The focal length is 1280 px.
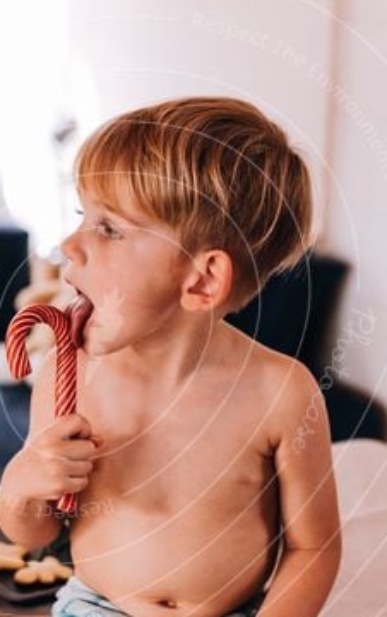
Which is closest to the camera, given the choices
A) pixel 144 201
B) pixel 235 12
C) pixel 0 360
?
pixel 144 201

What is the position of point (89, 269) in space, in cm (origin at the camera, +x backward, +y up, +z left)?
(-76, 2, 6)

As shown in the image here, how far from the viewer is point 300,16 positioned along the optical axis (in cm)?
152

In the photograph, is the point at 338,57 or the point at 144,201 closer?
the point at 144,201

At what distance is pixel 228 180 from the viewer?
748mm

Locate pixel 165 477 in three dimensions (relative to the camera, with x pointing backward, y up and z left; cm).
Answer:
(-83, -11, 2)

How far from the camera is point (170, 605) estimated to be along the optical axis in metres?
0.85

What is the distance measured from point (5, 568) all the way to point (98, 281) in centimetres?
41

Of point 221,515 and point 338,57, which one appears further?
point 338,57

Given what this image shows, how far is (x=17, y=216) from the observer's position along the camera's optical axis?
8.88 feet

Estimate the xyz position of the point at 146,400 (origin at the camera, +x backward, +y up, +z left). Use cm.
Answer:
(-83, -6, 3)

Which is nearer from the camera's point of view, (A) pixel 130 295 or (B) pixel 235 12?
(A) pixel 130 295

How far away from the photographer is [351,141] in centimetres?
169

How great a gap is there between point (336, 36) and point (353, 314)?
0.37 meters

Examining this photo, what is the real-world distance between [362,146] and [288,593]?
3.10 ft

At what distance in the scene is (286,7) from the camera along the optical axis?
1473mm

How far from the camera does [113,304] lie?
0.77 meters

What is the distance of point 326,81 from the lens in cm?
148

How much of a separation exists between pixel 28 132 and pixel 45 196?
221mm

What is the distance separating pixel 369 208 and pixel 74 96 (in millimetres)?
470

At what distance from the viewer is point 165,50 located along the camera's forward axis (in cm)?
139

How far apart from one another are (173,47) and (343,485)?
487 millimetres

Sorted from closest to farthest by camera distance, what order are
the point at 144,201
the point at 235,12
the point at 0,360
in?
the point at 144,201
the point at 235,12
the point at 0,360
